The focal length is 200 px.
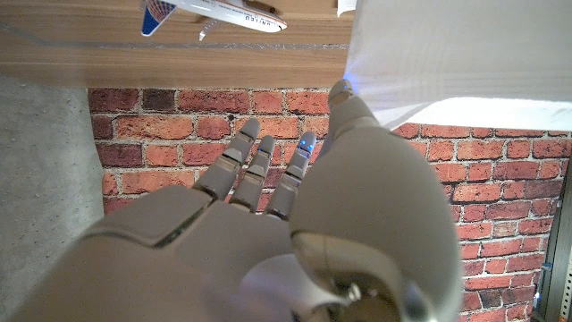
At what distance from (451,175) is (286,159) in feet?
1.860

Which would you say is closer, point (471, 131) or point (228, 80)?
point (228, 80)

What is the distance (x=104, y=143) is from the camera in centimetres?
53.4

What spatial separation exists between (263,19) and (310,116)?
0.392 meters

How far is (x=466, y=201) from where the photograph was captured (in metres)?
0.696

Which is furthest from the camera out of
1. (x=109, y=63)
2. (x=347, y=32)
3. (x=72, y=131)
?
(x=72, y=131)

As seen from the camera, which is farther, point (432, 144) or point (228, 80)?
point (432, 144)

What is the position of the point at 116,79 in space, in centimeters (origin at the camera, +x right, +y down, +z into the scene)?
(-39.7, -18.8, 45.6)

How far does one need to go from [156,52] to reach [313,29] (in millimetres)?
253

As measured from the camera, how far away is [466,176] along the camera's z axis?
0.682m

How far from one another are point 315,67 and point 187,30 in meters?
0.242

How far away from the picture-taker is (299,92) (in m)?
0.579

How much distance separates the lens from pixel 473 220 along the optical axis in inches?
28.03

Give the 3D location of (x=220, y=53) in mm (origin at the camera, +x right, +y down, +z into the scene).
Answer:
(-116, -177, 331)

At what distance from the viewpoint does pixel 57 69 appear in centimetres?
38.4

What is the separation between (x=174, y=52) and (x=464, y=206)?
0.933m

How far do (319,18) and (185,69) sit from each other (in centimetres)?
29.6

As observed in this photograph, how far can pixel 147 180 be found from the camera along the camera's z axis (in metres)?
0.560

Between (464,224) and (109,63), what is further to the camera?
(464,224)

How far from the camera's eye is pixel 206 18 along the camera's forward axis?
238mm

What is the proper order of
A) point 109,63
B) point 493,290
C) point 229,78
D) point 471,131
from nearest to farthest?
point 109,63
point 229,78
point 471,131
point 493,290

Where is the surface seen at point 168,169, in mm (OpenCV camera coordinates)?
(-344, 4, 564)

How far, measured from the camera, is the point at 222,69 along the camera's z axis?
408 mm
